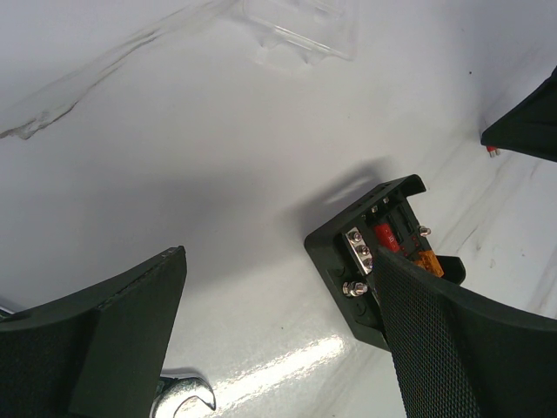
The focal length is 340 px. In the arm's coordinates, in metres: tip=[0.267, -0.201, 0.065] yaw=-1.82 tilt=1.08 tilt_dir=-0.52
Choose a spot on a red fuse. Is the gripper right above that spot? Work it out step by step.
Red fuse: at (384, 231)
Where the gripper would land: (225, 253)
Gap right in the image: about 0.093 m
Gap up in the image: about 0.013 m
Image right, in the arm's axes = (cos(yaw), sin(yaw)) = (cos(-1.82), sin(-1.82)) = (-0.247, -0.969)
Image up, in the arm's axes = (-sin(yaw), cos(yaw)) = (0.969, -0.247)
Move = gap right * image right + gap up * image up = 0.093 * (-0.247, -0.969) + 0.013 * (0.969, -0.247) = (-0.010, -0.093) m
Target = tip + move = (0.267, -0.201) + (-0.010, -0.093) = (0.257, -0.294) m
Distance to move = sqrt((-0.010)^2 + (-0.093)^2) = 0.094 m
Lined up (within 0.02 m)? 0.094 >= 0.02, so no
